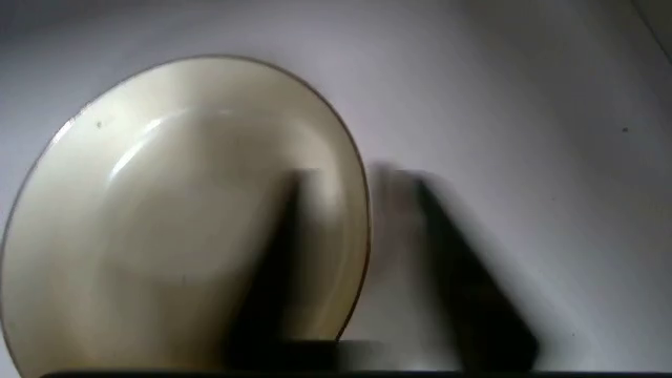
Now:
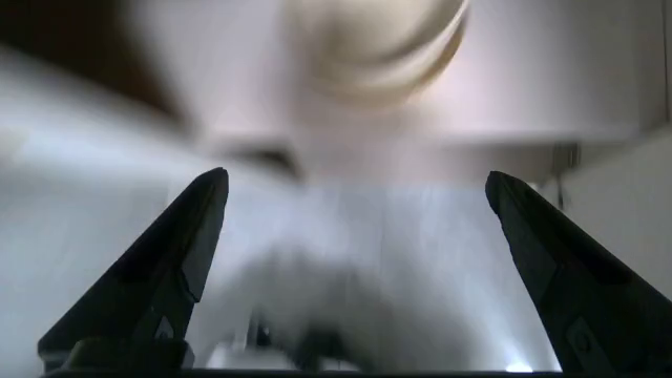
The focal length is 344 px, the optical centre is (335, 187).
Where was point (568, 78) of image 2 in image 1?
[584, 234]
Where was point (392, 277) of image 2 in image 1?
out of view
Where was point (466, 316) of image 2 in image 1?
out of view
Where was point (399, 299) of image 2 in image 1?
out of view
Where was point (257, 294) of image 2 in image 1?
out of view
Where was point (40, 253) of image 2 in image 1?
out of view
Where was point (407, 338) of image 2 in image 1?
out of view
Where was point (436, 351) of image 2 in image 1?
out of view
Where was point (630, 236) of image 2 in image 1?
out of view
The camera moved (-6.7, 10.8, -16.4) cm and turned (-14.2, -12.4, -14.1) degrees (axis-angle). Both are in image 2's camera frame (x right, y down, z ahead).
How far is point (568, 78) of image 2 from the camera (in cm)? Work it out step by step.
Same point in image 1: (584, 234)
Lens distortion: small
Corrected for the turn = (584, 234) rotated by (14.2, 12.4, 14.1) degrees = (697, 230)
Disparity in y = 230 − 78 = 152 px
Pixels from centre = 230 − 187 = 43 px
Depth = (focal length × move down − pixels from centre × move ahead) / disparity = (344 × 10.8 − 43 × (-16.4)) / 152 = (3715.2 − (-705.2)) / 152 = 4420.4 / 152 = 29.1 cm
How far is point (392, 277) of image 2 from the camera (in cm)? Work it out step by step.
Same point in image 1: out of view, so can't triangulate
Depth by eye ≈ 70.3 cm
